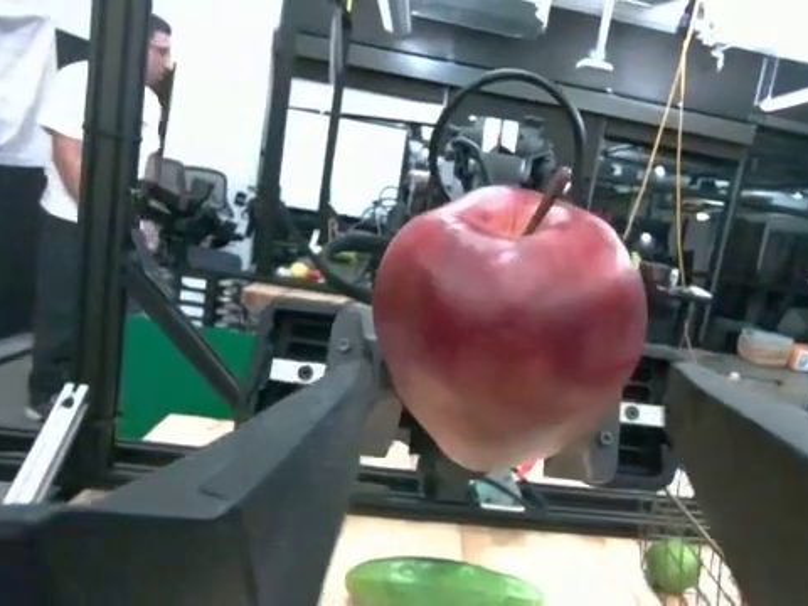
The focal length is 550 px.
Input: the move, not forward, that aims the claw at the apple, in mm?
Output: left by 4 and up by 13
